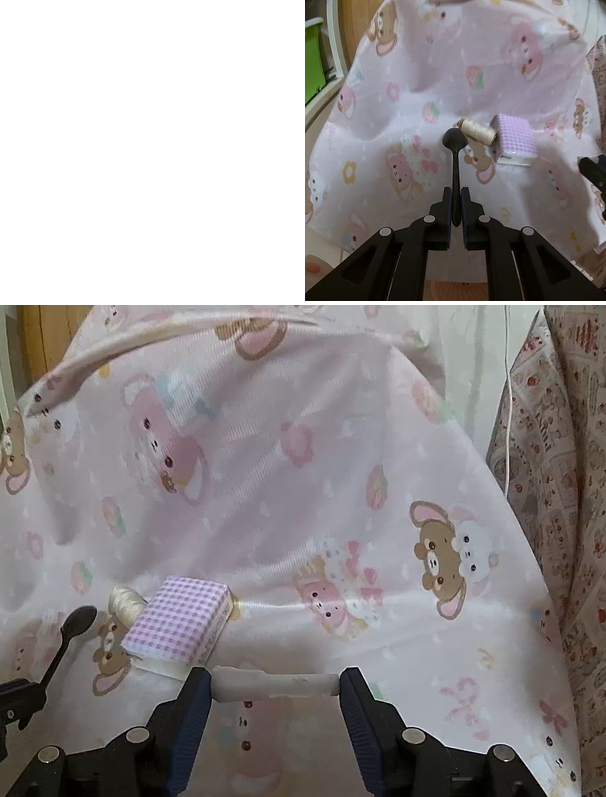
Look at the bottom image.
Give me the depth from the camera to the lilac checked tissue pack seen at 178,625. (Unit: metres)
About 0.187 metres
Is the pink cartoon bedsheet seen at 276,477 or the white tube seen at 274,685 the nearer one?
The white tube
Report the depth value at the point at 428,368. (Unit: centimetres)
About 26.0 centimetres
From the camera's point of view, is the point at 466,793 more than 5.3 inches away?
Nope
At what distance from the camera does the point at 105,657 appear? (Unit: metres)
About 0.191 metres
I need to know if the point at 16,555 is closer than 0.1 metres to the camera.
Nope
